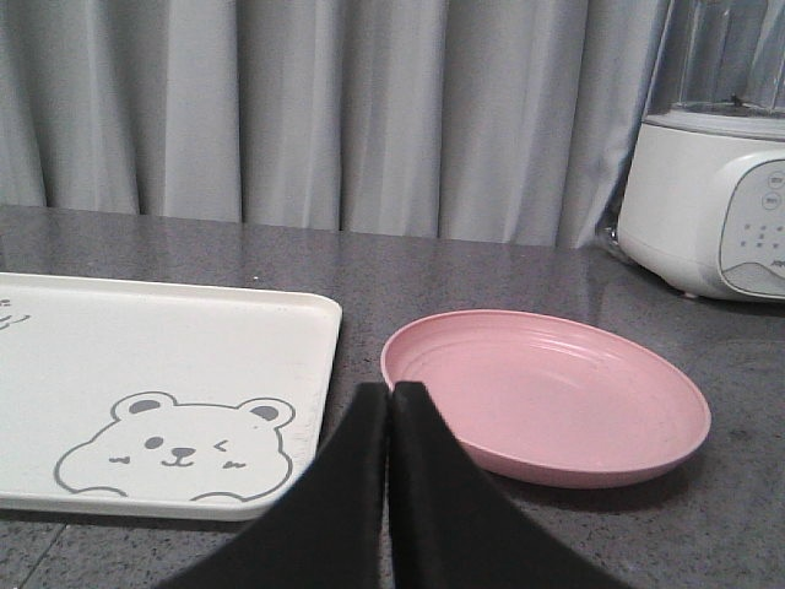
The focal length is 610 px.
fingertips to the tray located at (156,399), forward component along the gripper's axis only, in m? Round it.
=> 0.22 m in the pointing direction.
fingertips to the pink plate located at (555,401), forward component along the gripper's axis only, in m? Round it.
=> 0.24 m in the pointing direction.
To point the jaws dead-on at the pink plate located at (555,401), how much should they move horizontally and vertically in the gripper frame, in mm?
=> To line the gripper up with the pink plate located at (555,401) in its own frame, it should move 108 mm to the right and 148 mm down.
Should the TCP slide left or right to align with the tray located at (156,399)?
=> I'm going with left.
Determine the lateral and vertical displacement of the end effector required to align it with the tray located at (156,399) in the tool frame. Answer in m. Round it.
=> To line the gripper up with the tray located at (156,399) in its own frame, it should move 0.14 m to the left and 0.13 m down.
